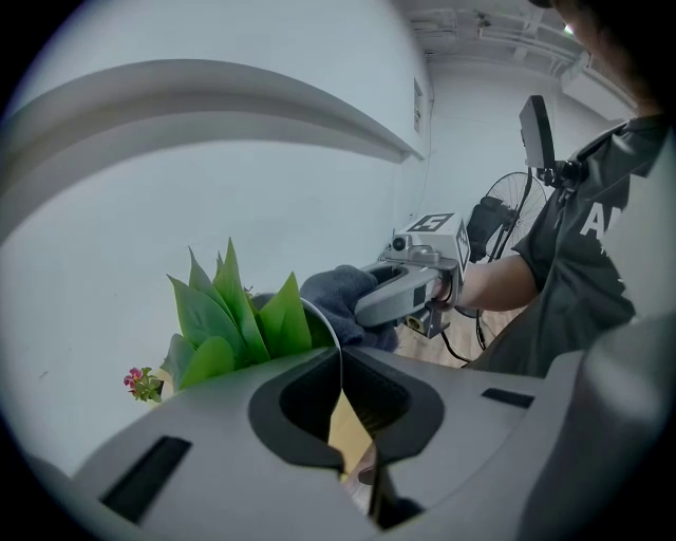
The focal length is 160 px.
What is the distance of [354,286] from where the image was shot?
0.14m

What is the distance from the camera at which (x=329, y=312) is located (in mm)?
124

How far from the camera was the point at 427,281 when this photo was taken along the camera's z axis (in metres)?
0.14

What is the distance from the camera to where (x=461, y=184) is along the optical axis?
1.59 metres

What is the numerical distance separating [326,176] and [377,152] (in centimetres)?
61.8

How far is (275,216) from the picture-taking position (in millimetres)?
578

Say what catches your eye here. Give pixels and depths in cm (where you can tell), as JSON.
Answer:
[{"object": "potted plant", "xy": [237, 317]}, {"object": "dark blue cloth", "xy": [336, 298], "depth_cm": 12.8}]

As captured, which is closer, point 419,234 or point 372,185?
point 419,234

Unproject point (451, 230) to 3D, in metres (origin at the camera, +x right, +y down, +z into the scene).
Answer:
(0.119, -0.041, 0.145)

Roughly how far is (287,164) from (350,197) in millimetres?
485

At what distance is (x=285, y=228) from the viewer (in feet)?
2.10

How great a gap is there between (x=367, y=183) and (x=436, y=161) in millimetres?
1451

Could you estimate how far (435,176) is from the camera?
67.73 inches

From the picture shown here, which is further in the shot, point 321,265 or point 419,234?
point 321,265

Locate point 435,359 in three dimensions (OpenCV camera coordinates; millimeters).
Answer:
(759, 703, 1032)

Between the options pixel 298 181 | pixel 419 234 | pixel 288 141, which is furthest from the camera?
pixel 298 181

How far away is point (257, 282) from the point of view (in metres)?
0.61

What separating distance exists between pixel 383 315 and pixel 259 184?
573mm
